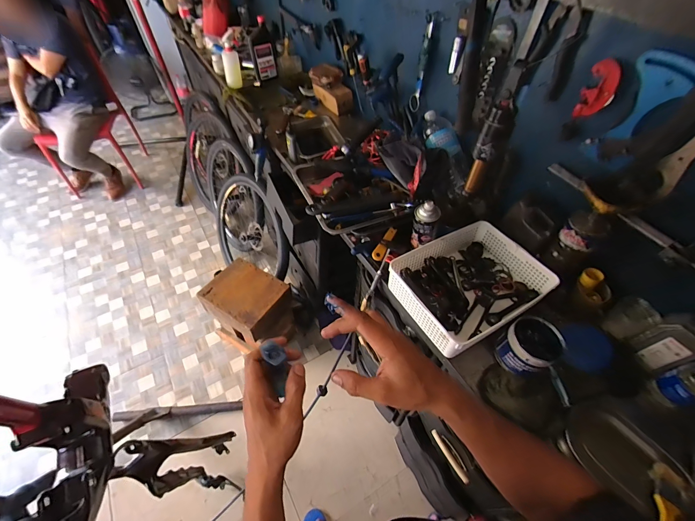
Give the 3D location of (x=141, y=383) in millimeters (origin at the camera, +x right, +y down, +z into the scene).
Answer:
(-971, 581, 1498)

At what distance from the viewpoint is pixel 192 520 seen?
1167 mm

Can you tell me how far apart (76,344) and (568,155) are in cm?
217.0

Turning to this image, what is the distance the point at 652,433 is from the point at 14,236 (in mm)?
3046

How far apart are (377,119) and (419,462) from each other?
1.121 metres

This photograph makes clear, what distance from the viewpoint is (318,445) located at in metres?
1.355

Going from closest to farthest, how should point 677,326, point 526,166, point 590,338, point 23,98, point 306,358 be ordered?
point 677,326, point 590,338, point 526,166, point 306,358, point 23,98

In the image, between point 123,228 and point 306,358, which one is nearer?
point 306,358

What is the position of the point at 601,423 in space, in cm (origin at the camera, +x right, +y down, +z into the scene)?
(50.1, 32.2, 62.6)

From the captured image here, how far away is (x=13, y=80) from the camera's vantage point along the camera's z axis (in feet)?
6.288

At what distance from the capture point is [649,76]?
54.1 centimetres

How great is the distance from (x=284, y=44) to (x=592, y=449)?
6.451 ft

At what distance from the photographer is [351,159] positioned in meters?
0.974

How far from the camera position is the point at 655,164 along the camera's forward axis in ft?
1.865

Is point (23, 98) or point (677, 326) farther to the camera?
point (23, 98)

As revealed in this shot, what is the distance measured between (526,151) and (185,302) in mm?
1728

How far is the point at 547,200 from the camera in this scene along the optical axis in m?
0.757

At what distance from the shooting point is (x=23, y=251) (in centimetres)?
195.9

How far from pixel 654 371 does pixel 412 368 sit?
68.0cm

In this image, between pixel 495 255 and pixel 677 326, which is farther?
pixel 495 255

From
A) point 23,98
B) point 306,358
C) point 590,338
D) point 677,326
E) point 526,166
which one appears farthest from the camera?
point 23,98

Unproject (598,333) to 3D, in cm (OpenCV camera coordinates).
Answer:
(56.2, 16.4, 70.9)

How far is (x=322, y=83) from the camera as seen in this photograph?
1.321 meters
